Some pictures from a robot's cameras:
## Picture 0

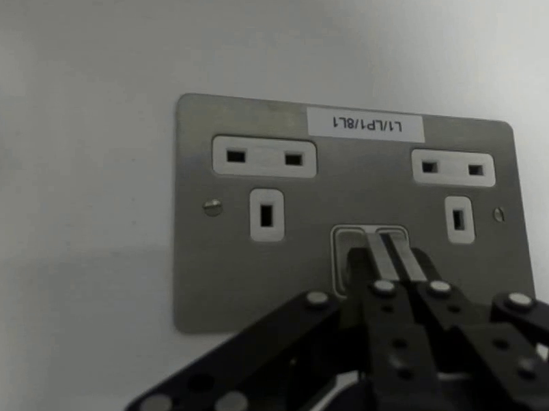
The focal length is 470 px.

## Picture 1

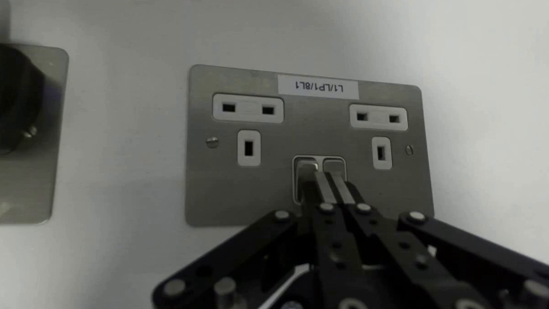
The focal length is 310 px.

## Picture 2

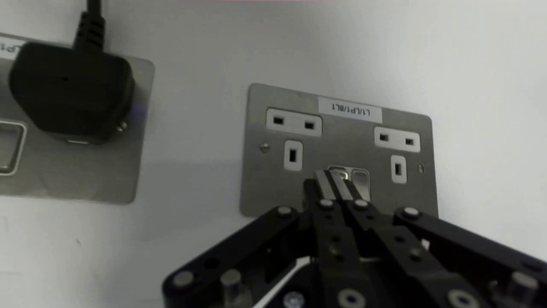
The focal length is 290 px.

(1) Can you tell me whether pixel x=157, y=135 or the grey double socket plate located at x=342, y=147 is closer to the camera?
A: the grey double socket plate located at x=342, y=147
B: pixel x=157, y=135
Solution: B
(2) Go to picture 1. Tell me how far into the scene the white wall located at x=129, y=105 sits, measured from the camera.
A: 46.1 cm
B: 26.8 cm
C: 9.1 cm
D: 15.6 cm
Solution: D
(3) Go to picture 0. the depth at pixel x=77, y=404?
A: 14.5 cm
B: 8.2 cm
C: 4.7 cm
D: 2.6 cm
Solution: A
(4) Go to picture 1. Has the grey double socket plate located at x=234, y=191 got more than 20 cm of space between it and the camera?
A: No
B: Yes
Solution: A
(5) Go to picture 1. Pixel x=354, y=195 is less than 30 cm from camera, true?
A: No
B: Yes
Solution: B
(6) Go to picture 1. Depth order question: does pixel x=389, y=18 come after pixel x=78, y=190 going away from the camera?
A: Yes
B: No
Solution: A
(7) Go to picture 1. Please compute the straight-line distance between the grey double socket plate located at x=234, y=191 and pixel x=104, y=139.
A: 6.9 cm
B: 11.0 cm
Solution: A
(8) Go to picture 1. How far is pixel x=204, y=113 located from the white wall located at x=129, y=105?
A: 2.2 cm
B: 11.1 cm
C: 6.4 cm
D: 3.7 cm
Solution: D
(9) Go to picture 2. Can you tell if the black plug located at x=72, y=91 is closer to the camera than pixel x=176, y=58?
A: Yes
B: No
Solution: A
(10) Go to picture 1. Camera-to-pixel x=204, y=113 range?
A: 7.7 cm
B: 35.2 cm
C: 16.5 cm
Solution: C
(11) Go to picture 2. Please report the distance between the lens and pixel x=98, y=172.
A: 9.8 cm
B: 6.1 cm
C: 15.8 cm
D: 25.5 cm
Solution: C
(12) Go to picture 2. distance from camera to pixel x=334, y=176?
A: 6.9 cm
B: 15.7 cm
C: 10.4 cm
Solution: B
